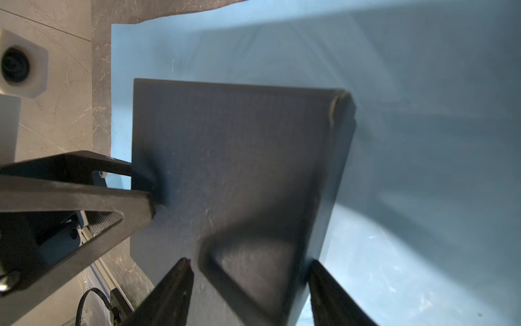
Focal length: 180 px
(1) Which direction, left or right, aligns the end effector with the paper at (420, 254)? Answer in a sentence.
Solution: Relative to the gripper, the paper at (420, 254) is on the right.
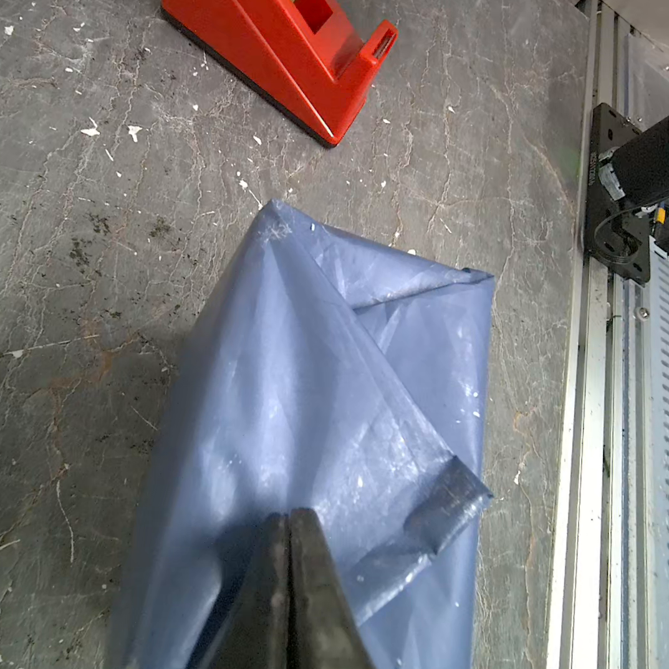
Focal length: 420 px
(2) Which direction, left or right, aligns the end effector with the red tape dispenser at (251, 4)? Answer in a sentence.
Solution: Relative to the gripper, the red tape dispenser at (251, 4) is on the left.
